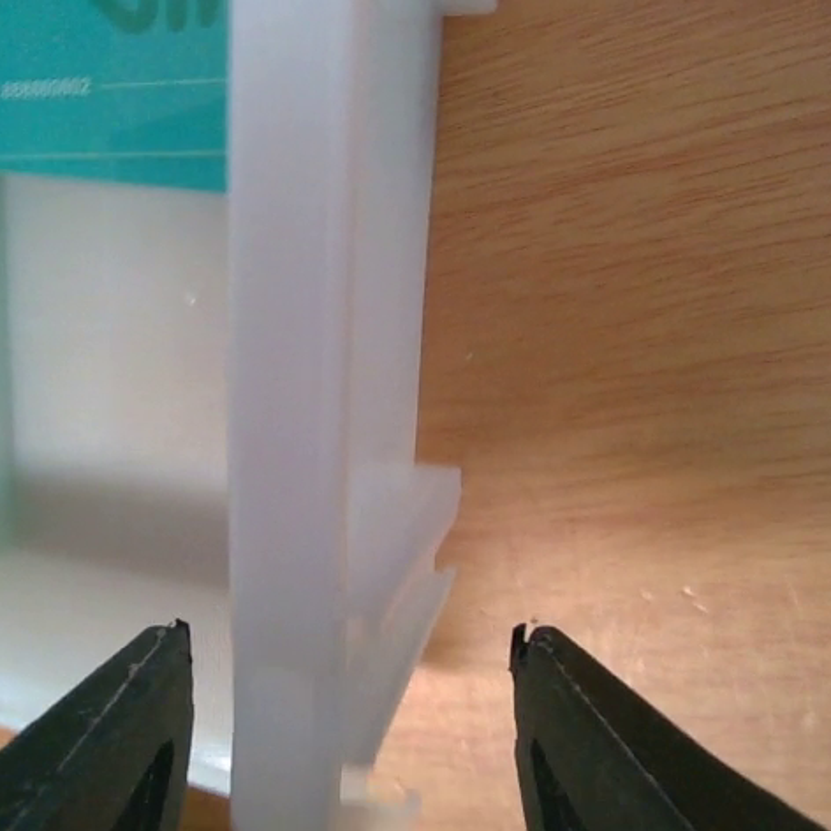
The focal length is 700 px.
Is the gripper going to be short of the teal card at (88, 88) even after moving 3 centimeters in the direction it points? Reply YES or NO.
YES
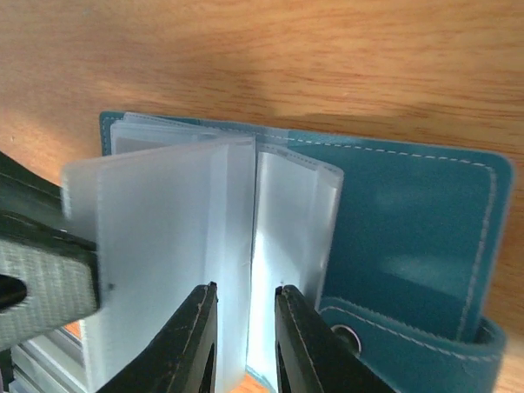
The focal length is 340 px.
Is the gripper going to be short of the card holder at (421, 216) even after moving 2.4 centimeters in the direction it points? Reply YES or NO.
NO
